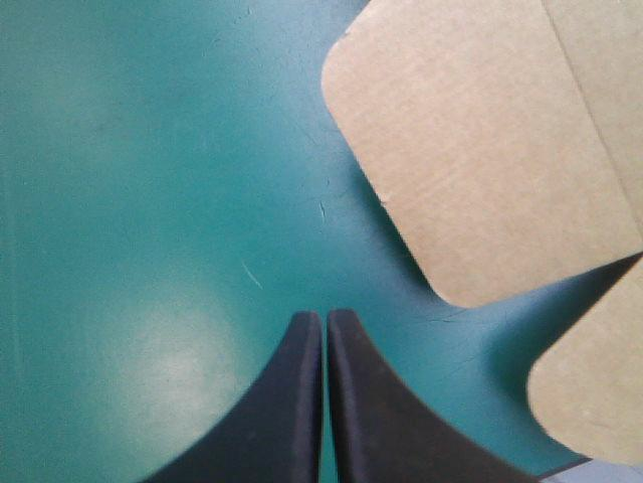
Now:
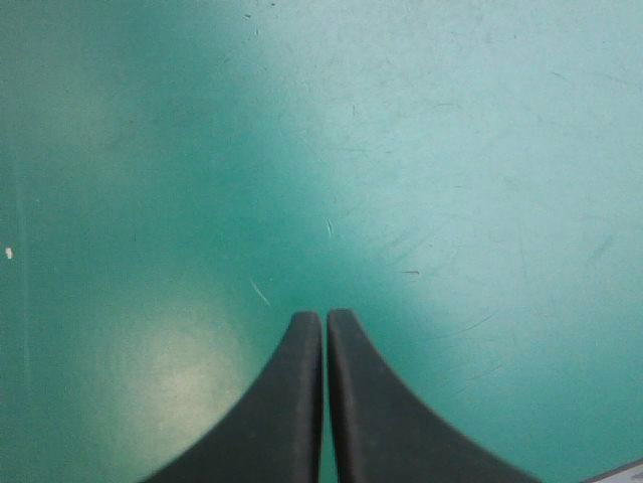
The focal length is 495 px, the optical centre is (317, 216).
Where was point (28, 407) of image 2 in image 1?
[20, 391]
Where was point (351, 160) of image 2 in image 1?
[344, 142]
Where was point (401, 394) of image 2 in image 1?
on the gripper
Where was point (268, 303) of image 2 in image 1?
[261, 287]
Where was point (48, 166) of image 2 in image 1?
[36, 149]
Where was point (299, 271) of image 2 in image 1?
[292, 254]
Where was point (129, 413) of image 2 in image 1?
[121, 397]
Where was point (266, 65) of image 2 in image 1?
[258, 45]
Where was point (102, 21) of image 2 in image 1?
out of view
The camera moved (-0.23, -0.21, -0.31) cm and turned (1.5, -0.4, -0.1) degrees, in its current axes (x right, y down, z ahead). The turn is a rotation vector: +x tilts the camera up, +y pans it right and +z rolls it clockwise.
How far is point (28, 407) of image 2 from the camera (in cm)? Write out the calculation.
In image 1: (20, 391)
Lens distortion: small
With the camera's turn undone = (20, 391) rotated by (-1.5, 0.4, 0.1) degrees = (22, 404)
Disparity in x = 22 - 28 = -6 px, too small to triangulate
Estimated depth: about 29.1 cm
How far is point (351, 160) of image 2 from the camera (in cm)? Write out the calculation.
In image 1: (344, 142)
Lens distortion: small
With the camera's turn undone = (344, 142) rotated by (-1.5, 0.4, 0.1) degrees = (347, 155)
Disparity in y = 155 - 160 = -5 px, too small to triangulate
Estimated depth: about 28.1 cm
